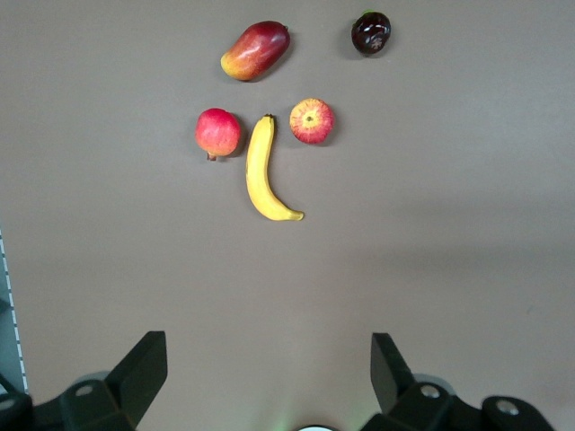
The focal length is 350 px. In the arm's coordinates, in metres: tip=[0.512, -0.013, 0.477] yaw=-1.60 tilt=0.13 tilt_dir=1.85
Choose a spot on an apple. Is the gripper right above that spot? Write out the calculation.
Apple: pixel (312, 118)
Where the gripper would land: (316, 219)
Error right in the image ≈ -0.002 m
Error up in the image ≈ 0.170 m
Image right, in the arm's axes = (cos(yaw), sin(yaw)) = (cos(-1.60), sin(-1.60)) = (-0.029, -1.000)
Image up, in the arm's axes = (-sin(yaw), cos(yaw)) = (1.000, -0.029)
Move = error right * image right + error up * image up = -0.002 * (-0.029, -1.000) + 0.170 * (1.000, -0.029) = (0.170, -0.003) m
Target = tip + move = (0.512, -0.013) + (0.170, -0.003) = (0.682, -0.016) m
Distance to move = sqrt(0.170^2 + (-0.003)^2) = 0.170 m
Lined up (within 0.02 m)? 0.170 >= 0.02, so no
